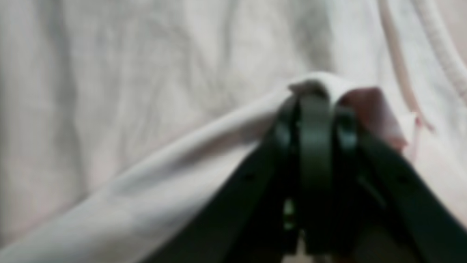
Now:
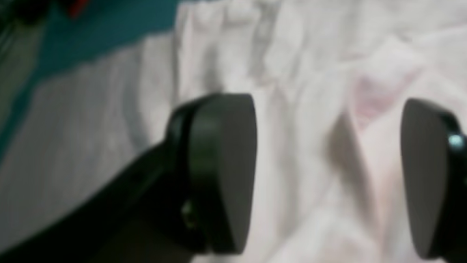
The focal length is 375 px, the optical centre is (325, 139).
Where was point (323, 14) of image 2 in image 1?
out of view
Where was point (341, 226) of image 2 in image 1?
[133, 67]
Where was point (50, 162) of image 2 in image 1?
out of view
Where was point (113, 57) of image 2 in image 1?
out of view
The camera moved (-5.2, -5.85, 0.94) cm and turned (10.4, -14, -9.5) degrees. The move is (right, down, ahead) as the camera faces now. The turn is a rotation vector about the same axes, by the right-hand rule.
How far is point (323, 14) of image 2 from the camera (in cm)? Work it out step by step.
Same point in image 1: out of view, so can't triangulate
Depth by eye ≈ 29.4 cm
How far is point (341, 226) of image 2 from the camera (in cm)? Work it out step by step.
Same point in image 1: (133, 67)
Lens distortion: small
Without the rotation = (133, 67) rotated by (-10.4, 14, 9.5) degrees = (248, 119)
Parallax in y = 119 - 226 = -107 px
Pixels from centre = 119 - 139 = -20 px
Depth = (focal length * move down - pixels from centre * move ahead) / parallax = (375 * (-5.85) - (-20) * 0.94) / (-107) = (-2193.75 - (-18.8)) / (-107) = -2174.95 / (-107) = 20.3 cm
